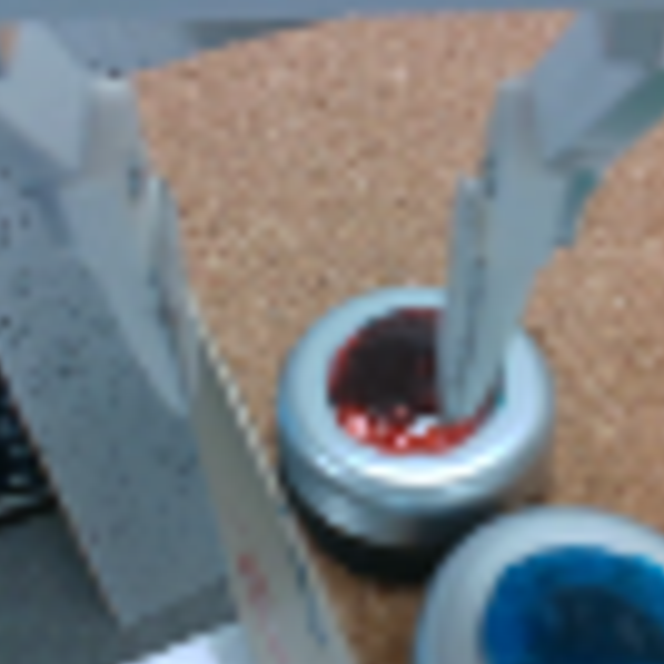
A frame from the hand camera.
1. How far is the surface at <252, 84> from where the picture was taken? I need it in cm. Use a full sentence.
From where the picture was taken, the surface at <252, 84> is about 39.4 cm away.
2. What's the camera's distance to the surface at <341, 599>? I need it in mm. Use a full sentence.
The surface at <341, 599> is at a depth of 253 mm.
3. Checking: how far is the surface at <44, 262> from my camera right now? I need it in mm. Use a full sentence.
Seen from the camera, the surface at <44, 262> lies at a depth of 1139 mm.
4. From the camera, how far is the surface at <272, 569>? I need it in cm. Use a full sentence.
The camera is separated from the surface at <272, 569> by 35.1 cm.
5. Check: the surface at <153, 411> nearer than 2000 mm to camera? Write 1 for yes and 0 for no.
1
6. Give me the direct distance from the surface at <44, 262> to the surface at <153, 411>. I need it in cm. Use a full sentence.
The Euclidean distance from the surface at <44, 262> to the surface at <153, 411> measures 31.4 cm.
